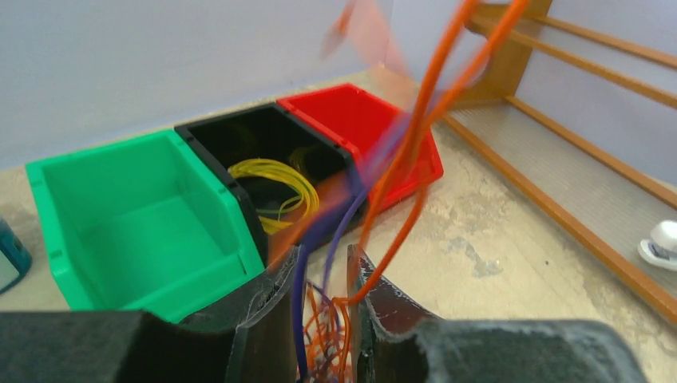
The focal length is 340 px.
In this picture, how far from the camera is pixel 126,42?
0.429 m.

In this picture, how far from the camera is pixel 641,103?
0.472 m.

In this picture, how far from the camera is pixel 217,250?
0.326 m.

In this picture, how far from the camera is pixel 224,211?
0.271 m.

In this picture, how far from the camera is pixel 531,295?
0.315 m.

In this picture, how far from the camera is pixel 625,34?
0.455 m.

